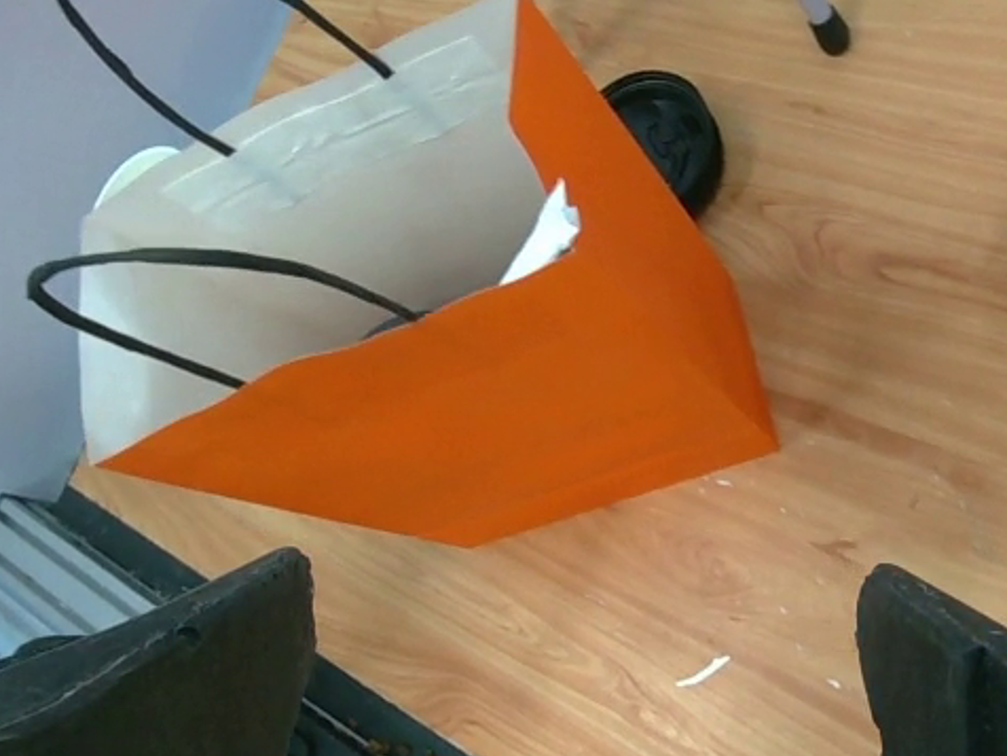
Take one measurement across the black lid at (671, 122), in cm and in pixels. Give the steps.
True span ≈ 8.5 cm
Edges: (636, 73), (718, 186)
Span in pixels = √((718 − 636)² + (186 − 73)²) = 140 px
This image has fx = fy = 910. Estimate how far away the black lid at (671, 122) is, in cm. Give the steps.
Depth = focal length × true span ÷ span in pixels = 910 × 8.5 ÷ 140 = 55.2 cm
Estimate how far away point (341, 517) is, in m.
0.460
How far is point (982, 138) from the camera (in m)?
0.507
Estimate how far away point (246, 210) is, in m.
0.392
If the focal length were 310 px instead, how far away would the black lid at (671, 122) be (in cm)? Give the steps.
Depth = focal length × true span ÷ span in pixels = 310 × 8.5 ÷ 140 = 18.8 cm
